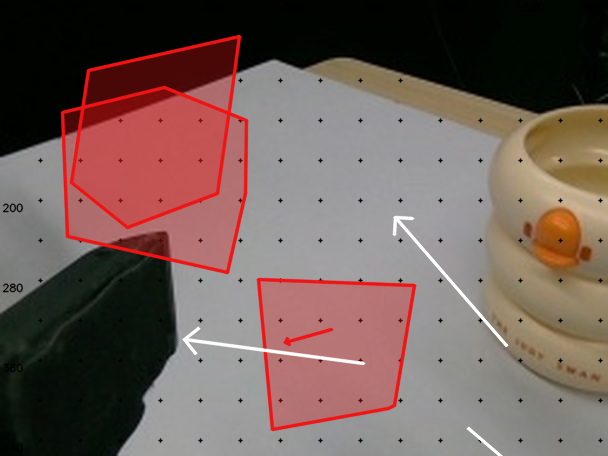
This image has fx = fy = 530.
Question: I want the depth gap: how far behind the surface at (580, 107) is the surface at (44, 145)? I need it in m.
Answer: Roughly 0.29 meters.

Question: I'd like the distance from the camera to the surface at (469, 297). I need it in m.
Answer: It's 0.27 meters away.

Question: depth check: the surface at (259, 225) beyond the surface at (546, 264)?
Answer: Yep

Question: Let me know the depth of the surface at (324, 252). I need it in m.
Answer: 0.33 meters.

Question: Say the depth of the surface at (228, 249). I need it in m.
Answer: Roughly 0.35 meters from the viewpoint.

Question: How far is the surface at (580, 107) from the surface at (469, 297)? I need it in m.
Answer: My estimate is 0.11 meters.

